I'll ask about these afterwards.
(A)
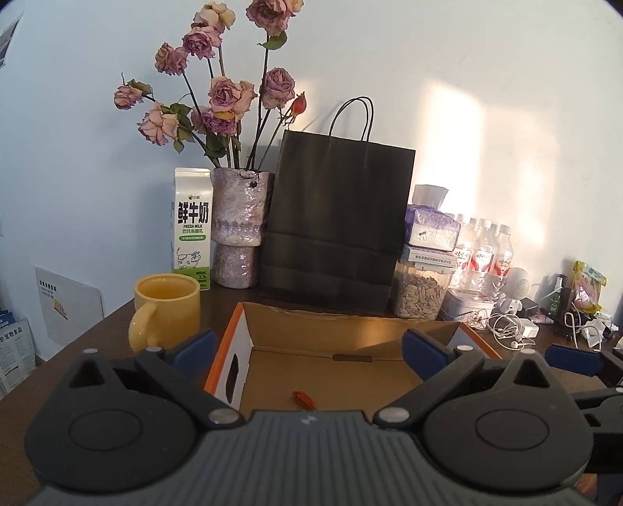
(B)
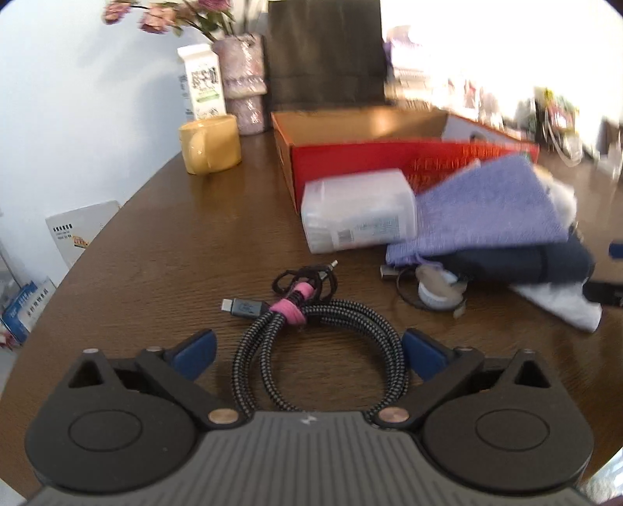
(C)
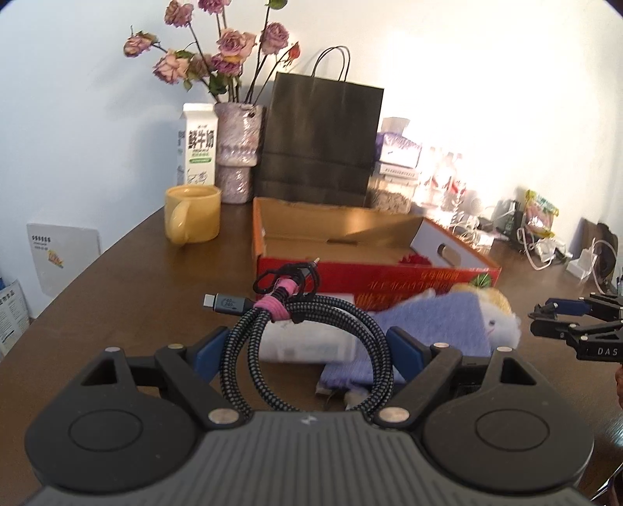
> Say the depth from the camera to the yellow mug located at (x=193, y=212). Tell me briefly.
Depth: 41.8 cm.
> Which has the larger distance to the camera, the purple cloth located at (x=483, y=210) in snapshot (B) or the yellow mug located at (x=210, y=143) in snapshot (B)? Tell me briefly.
the yellow mug
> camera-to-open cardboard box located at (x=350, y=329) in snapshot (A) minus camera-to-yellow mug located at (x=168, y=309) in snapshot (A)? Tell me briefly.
Depth difference is 5.8 cm.
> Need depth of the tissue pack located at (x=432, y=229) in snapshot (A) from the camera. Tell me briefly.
49.8 cm.
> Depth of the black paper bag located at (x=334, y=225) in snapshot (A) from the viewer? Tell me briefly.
About 54.1 cm from the camera.
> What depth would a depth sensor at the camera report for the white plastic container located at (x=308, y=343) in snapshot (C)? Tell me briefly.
That's 22.6 cm.
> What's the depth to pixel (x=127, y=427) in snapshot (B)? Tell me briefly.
Looks like 4.6 cm.
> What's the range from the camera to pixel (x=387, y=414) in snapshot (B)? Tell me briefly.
Pixel (x=387, y=414) in snapshot (B) sits about 6.0 cm away.
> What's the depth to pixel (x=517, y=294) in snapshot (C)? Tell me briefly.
Around 44.7 cm.
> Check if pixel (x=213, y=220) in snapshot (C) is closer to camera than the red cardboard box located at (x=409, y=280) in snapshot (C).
Nope
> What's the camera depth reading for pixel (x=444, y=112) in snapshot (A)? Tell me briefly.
It's 55.9 cm away.
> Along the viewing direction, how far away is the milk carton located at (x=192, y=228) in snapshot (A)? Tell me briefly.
That's 50.2 cm.
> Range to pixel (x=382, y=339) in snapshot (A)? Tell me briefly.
It's about 39.4 cm away.
